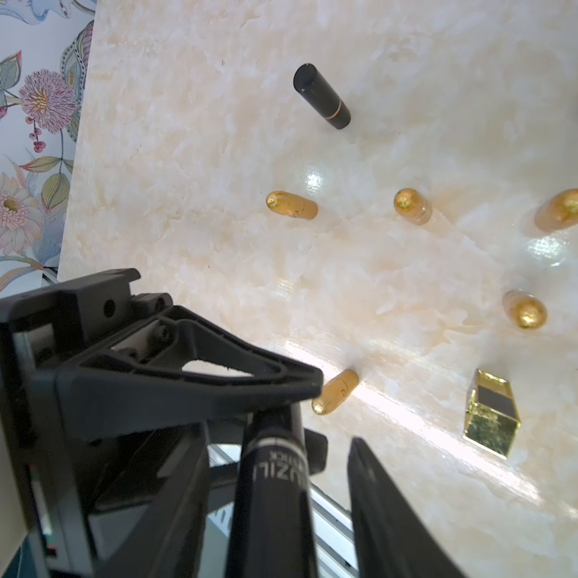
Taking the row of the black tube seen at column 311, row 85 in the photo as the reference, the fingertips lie below it.
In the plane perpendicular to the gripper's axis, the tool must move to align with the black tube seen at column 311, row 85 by 2 centimeters right and 10 centimeters up.
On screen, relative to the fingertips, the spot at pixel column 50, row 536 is lower.
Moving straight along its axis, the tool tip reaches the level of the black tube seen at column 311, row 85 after 20 centimeters.
